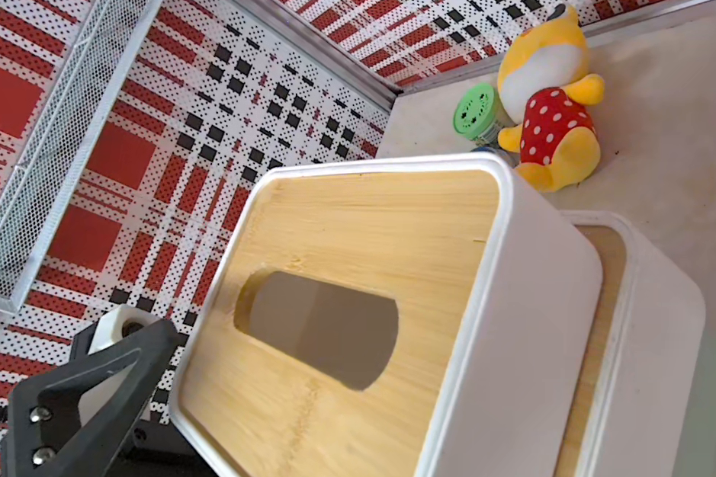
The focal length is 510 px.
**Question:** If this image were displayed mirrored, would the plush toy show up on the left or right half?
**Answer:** left

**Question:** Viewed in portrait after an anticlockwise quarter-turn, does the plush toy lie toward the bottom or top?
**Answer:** top

